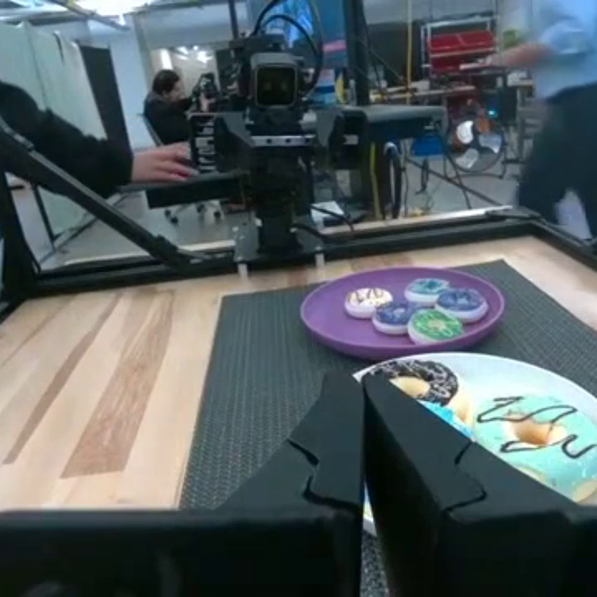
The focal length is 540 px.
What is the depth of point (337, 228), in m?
0.827
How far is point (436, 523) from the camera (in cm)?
6.1
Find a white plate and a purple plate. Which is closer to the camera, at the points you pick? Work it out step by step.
White plate: pixel (493, 375), depth ≈ 41.4 cm
Purple plate: pixel (397, 276), depth ≈ 62.0 cm
Depths: 41.4 < 62.0
Answer: white plate
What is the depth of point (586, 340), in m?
0.472
